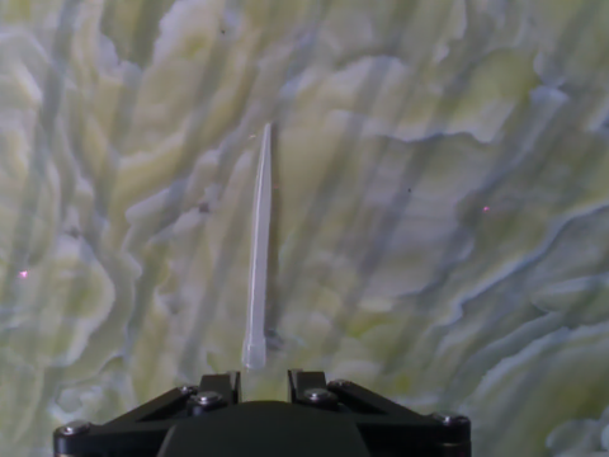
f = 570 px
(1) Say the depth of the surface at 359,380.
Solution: Around 365 millimeters.
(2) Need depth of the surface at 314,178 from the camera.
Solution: Around 317 millimeters.
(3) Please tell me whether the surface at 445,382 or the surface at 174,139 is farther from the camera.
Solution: The surface at 445,382.
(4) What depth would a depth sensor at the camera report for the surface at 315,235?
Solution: Around 330 millimeters.
